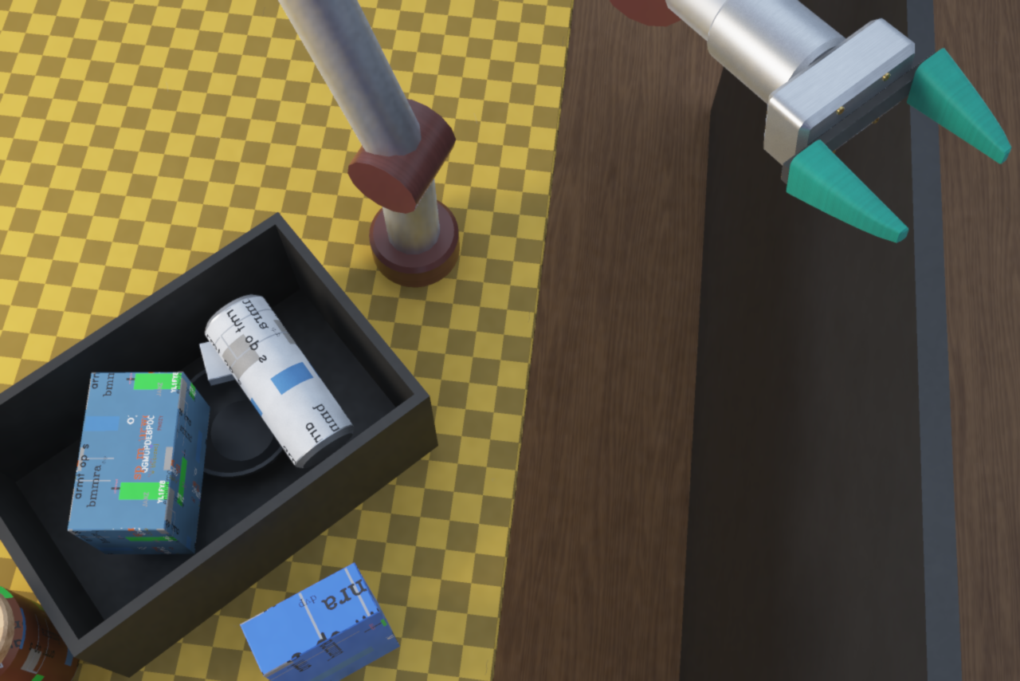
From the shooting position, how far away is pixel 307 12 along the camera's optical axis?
0.707m

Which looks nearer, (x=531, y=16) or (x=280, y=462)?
(x=280, y=462)

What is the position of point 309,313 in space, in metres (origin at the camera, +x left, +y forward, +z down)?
(0.177, 0.974, -0.024)

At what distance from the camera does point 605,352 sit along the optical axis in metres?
1.847

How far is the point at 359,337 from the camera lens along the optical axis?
87.1cm

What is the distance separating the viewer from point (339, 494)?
2.801 ft

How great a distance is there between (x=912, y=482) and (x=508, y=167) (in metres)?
0.489

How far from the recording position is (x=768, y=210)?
1.330m

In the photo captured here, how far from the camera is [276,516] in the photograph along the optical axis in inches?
31.40

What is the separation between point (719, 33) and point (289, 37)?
0.573m

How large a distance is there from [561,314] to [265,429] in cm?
99.8

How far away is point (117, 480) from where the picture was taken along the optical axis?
791 millimetres

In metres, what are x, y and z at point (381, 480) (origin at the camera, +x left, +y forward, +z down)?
(0.105, 0.897, 0.114)

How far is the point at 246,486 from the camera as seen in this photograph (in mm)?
911

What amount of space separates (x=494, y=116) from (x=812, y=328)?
1.189 feet

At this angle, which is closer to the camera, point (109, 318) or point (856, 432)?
point (856, 432)

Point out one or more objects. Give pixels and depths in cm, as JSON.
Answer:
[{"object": "box", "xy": [321, 631], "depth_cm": 71.3}]

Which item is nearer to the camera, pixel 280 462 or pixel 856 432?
pixel 856 432
